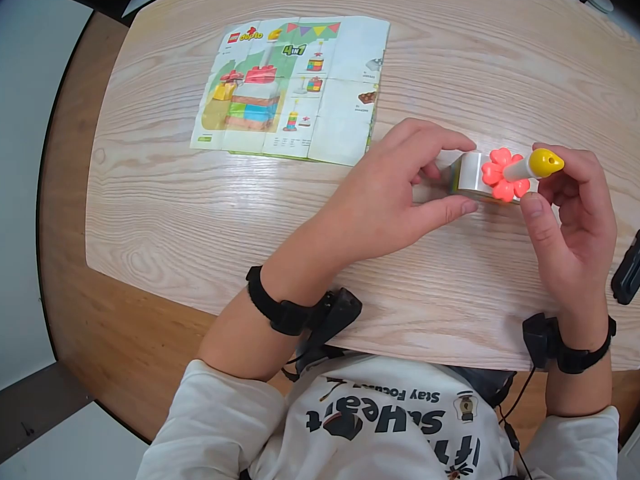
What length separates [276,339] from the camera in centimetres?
27.0

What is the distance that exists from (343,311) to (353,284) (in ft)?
0.160

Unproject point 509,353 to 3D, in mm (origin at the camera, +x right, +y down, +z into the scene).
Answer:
(226, 134, 259)

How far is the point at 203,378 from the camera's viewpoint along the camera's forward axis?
0.814 feet

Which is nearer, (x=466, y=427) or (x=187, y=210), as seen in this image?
(x=466, y=427)

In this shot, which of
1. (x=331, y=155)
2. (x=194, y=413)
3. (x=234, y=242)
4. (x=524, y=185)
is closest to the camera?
(x=524, y=185)

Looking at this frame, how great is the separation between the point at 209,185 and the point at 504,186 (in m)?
0.327

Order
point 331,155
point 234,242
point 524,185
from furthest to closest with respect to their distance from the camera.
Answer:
point 234,242 → point 331,155 → point 524,185

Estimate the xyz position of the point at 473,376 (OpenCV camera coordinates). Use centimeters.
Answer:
(25.1, 22.3, 37.2)

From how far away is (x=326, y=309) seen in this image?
0.263 m

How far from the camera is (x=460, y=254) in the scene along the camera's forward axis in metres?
0.269

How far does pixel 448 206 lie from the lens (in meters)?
0.204

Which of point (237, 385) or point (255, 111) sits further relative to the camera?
point (255, 111)

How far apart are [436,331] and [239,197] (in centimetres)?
27.9

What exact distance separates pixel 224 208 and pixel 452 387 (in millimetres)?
362

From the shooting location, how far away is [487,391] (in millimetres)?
361

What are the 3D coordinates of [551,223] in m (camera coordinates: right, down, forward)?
(0.147, -0.014, 0.134)

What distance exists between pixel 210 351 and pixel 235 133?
25.9 centimetres

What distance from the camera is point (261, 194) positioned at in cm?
32.1

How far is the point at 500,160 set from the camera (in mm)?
170

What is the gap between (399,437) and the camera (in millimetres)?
207

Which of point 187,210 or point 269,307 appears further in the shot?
point 187,210

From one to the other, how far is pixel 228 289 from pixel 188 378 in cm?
12.8
